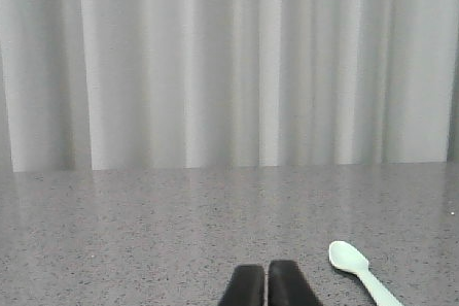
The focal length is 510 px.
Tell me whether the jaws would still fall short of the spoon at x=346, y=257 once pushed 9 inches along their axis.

Yes.

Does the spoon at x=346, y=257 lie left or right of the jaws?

right

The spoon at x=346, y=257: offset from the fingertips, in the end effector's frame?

Right by 3.1 inches; down by 6.6 inches; forward by 11.3 inches.

